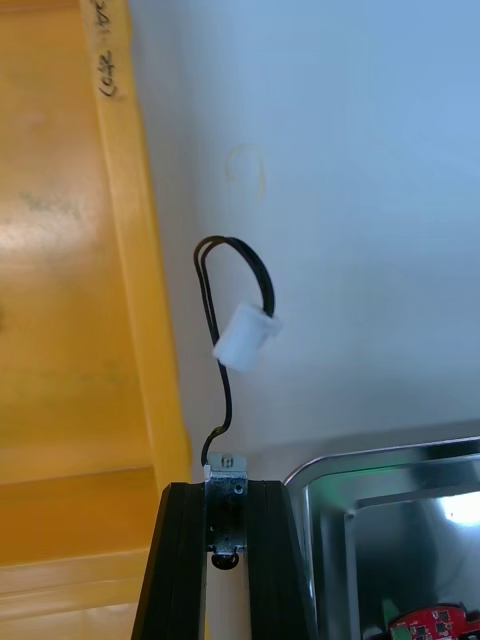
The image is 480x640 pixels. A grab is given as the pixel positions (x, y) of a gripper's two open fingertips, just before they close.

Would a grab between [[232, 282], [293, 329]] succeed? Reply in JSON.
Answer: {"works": false, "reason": "slips"}

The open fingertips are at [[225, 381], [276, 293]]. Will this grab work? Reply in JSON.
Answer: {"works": true}

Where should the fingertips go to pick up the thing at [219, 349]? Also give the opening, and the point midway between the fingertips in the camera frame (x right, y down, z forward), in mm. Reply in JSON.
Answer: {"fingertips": [[212, 310], [276, 353]], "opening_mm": 46, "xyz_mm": [9, 13, 231]}

